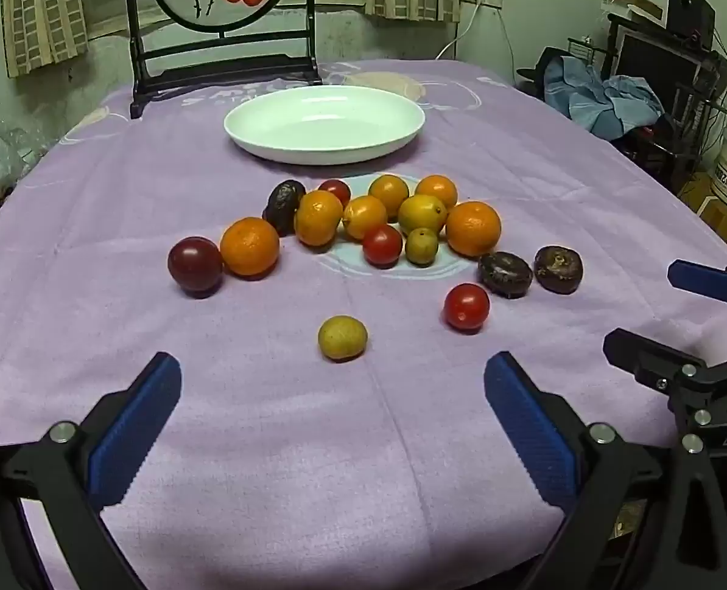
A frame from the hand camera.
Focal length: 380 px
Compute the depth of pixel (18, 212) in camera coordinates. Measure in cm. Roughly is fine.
28
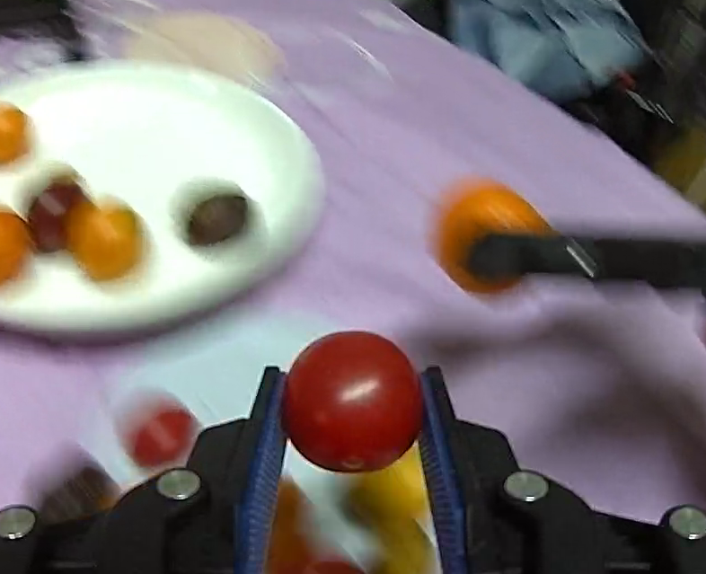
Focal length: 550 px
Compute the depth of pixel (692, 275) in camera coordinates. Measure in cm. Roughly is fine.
13
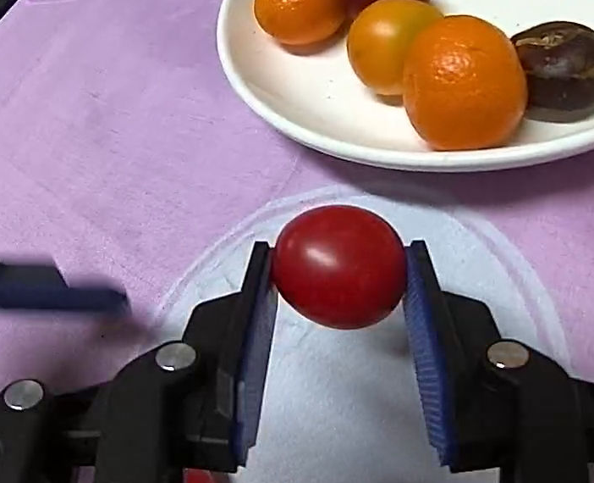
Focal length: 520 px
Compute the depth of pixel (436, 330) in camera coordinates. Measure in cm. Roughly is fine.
9
